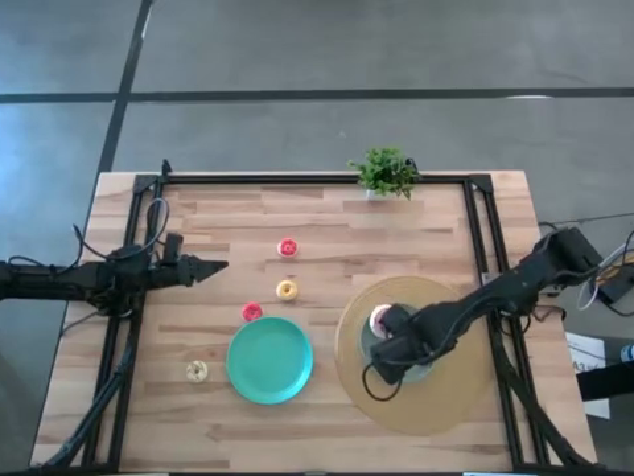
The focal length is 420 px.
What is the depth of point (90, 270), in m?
0.842
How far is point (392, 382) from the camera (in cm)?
83.0
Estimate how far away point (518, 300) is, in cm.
87.9
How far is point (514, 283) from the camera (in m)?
0.652
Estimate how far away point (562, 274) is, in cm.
63.5
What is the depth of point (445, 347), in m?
0.684
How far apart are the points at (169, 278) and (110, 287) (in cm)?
11.3
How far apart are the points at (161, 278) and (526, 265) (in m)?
0.673
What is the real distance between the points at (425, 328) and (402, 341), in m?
0.066
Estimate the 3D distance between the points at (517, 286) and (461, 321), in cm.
10.1
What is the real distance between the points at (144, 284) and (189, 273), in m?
0.116
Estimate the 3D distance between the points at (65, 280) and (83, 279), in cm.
3.2
